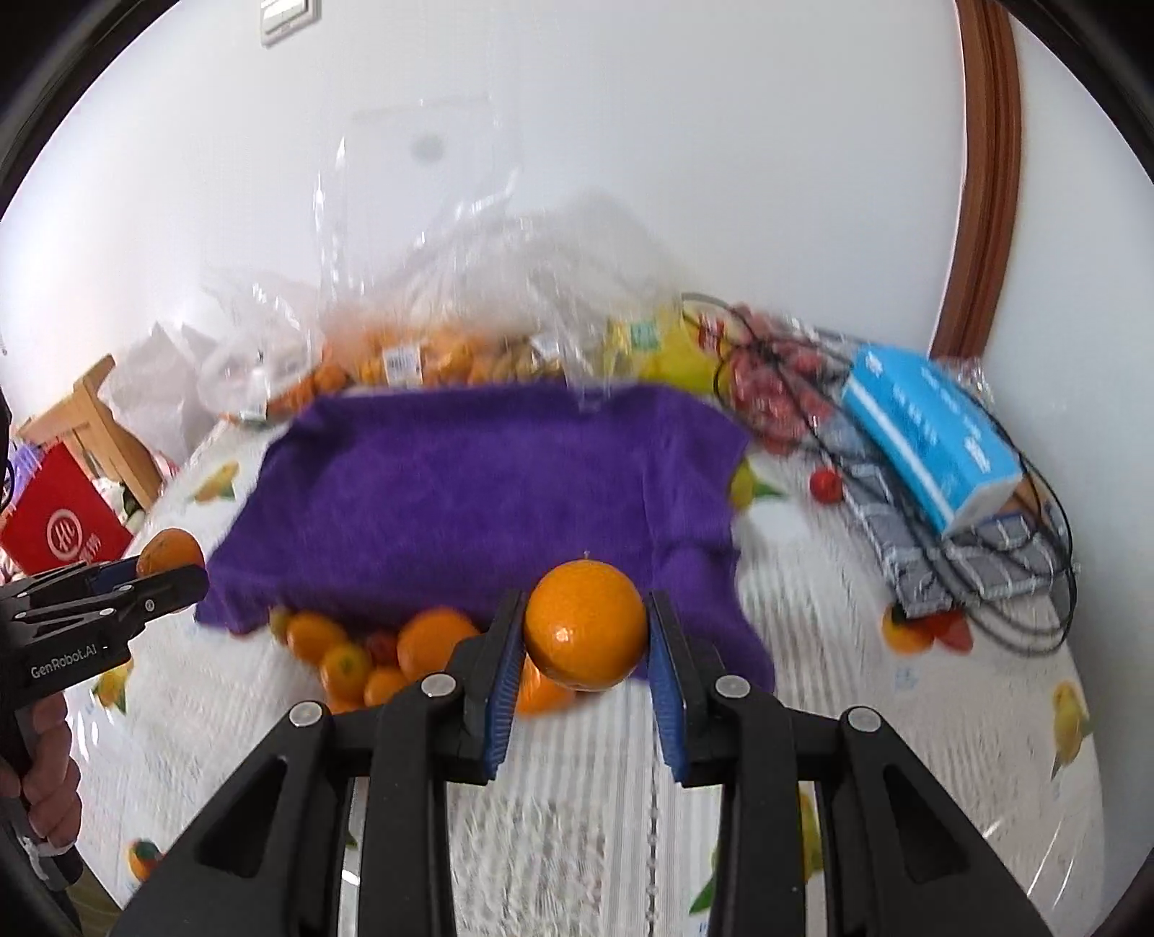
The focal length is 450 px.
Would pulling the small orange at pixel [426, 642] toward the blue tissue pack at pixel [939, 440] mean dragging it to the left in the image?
no
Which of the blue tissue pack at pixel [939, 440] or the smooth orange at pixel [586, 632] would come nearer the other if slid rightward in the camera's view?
the smooth orange
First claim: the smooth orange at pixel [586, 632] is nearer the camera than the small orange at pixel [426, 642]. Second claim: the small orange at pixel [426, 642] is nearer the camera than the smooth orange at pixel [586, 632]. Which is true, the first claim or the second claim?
the first claim
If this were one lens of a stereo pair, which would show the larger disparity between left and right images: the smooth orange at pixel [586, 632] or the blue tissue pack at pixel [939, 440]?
the smooth orange
